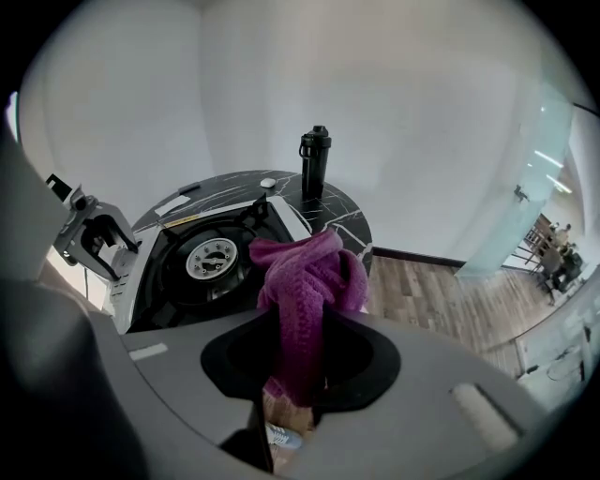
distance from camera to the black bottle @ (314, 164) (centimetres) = 39
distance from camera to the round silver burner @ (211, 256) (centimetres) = 17
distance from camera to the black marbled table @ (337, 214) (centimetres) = 39
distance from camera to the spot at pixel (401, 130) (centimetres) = 60
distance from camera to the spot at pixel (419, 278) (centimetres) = 106
